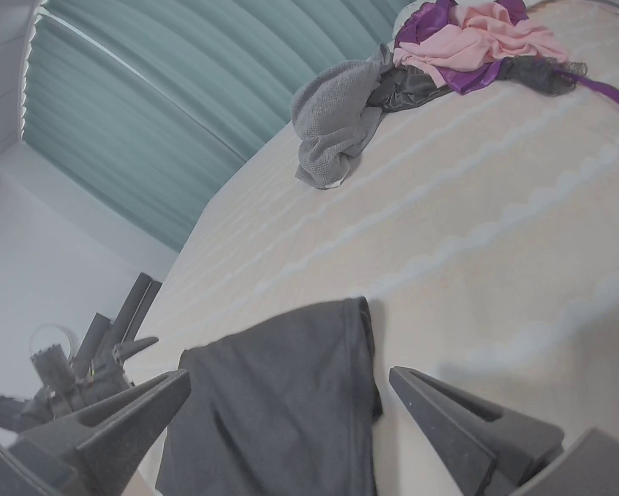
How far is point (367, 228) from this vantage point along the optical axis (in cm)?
22.0

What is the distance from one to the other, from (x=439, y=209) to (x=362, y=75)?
27.2cm

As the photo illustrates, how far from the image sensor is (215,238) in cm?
64.9

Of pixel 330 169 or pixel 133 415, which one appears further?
pixel 330 169

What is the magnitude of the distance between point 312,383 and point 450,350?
0.315ft

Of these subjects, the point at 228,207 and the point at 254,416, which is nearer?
the point at 254,416

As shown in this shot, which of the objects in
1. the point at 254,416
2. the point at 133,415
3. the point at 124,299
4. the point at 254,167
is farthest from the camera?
the point at 124,299

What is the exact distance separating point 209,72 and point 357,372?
5.573 feet

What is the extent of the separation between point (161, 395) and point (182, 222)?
7.970 feet

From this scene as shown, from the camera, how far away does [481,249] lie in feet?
0.425

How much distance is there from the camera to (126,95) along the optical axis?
1.119m

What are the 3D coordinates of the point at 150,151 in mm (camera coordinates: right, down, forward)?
(-1308, -841, 1488)

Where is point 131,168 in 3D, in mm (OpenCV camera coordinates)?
(-1607, -767, 1576)

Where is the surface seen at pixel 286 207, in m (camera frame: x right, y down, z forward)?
(-0.041, -0.073, 0.390)

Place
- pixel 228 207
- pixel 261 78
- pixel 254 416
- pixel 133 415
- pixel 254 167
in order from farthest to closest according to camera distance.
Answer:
pixel 261 78 > pixel 254 167 > pixel 228 207 > pixel 254 416 > pixel 133 415

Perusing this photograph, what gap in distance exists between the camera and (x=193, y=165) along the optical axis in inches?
63.73

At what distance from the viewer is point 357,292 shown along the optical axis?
0.181 meters

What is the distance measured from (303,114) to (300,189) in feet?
0.428

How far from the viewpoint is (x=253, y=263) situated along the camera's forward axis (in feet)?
1.154

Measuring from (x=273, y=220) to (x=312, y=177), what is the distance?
0.380 ft

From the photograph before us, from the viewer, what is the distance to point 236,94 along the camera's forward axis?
1.237 meters

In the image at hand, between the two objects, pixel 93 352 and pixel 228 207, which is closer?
pixel 228 207

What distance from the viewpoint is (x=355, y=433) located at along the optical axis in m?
0.103
